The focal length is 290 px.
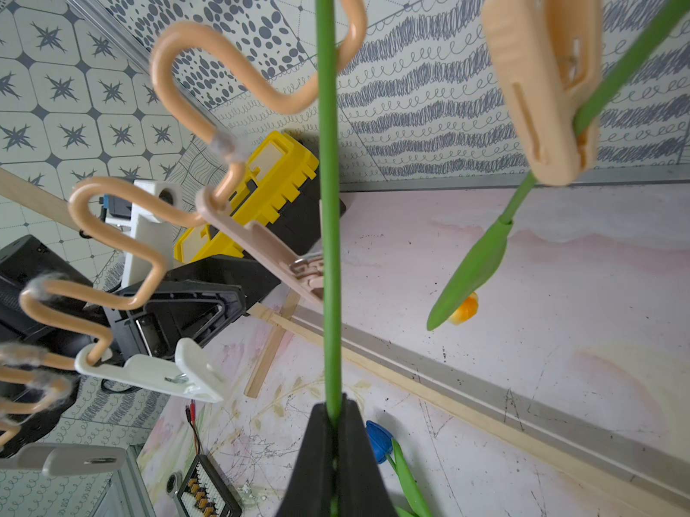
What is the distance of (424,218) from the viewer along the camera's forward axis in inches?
20.07

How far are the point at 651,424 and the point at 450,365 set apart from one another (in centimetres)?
17.4

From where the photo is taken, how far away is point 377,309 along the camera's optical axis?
0.48m

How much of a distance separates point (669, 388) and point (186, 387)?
15.90 inches

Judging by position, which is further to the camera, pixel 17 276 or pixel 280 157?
pixel 280 157

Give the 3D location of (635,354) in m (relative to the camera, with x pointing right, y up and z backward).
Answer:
(0.279, -0.086, -0.296)

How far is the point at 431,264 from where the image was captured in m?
0.46

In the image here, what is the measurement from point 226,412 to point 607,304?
60.7 cm

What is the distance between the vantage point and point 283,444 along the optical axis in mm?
458

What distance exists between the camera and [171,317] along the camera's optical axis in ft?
0.66

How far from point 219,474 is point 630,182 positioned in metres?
0.73

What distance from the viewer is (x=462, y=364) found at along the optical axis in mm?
373

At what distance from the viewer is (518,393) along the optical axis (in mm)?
331

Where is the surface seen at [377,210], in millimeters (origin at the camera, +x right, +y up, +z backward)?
(63, 90, -585)

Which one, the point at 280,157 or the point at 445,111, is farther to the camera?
the point at 280,157

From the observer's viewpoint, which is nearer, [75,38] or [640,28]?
[640,28]

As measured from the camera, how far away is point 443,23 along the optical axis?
0.33m

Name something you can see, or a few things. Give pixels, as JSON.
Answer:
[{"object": "pink clothespin", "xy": [266, 250]}]
